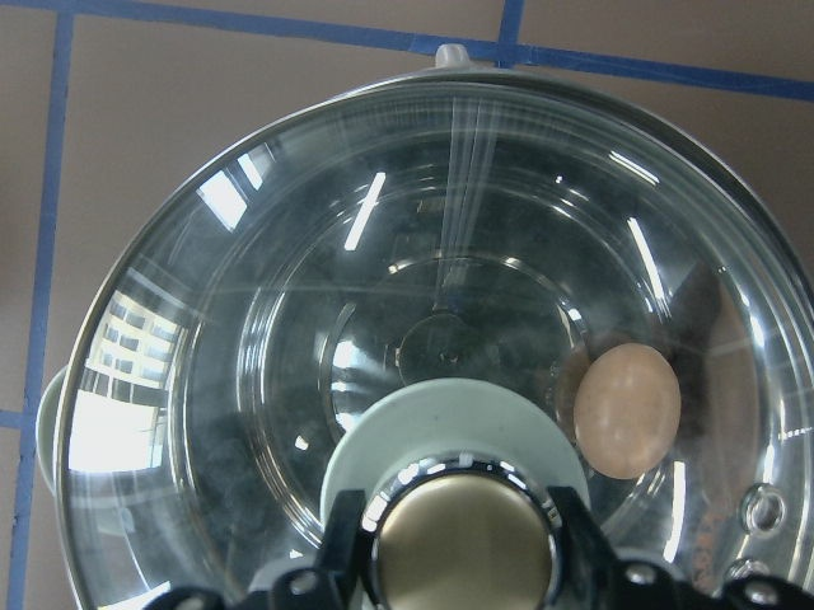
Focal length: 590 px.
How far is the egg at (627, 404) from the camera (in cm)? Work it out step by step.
Physical span ≈ 5.7 cm
Edges: (627, 343), (627, 478)
Apparent span = 478 − 343 = 135 px
Depth = focal length × physical span ÷ apparent span = 590 × 5.7 ÷ 135 = 24.9 cm
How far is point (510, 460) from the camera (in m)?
0.13
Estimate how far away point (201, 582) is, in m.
0.20
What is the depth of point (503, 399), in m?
0.15
